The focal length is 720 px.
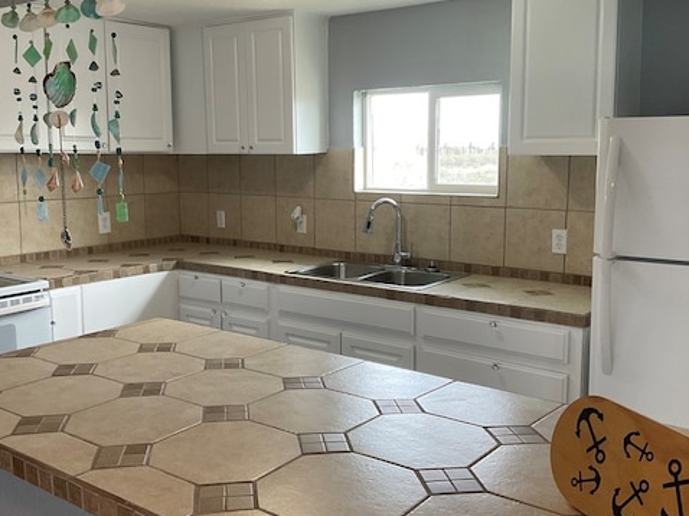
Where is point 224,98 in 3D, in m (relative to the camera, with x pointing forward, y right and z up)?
(4.07, -0.69, 0.91)

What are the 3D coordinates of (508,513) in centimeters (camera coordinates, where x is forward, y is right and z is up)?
(113, 25, -39)

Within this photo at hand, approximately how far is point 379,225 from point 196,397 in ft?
8.05

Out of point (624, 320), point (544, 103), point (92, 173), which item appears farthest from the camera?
point (544, 103)

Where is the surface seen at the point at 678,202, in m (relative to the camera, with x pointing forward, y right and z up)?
(2.39, 1.08, 0.18)

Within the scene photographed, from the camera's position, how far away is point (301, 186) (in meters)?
4.23

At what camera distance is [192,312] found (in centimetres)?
399

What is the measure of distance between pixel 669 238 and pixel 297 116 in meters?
2.07

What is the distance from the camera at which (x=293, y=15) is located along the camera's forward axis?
3747 mm

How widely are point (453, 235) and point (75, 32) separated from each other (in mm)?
2212

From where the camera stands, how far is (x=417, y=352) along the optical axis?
317 cm

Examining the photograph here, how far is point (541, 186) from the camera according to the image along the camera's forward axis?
340 centimetres

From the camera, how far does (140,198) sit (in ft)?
14.9

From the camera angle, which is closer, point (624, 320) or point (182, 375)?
point (182, 375)

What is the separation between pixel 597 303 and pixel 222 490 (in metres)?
1.80

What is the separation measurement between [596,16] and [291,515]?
7.93ft

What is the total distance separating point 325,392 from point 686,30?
228 centimetres

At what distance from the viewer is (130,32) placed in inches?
157

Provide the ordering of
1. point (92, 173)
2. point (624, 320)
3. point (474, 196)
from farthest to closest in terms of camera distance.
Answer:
point (474, 196)
point (624, 320)
point (92, 173)

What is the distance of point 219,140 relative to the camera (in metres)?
4.15

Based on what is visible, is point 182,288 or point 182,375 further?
point 182,288

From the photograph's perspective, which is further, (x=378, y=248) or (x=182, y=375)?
(x=378, y=248)

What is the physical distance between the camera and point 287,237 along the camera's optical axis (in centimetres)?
433
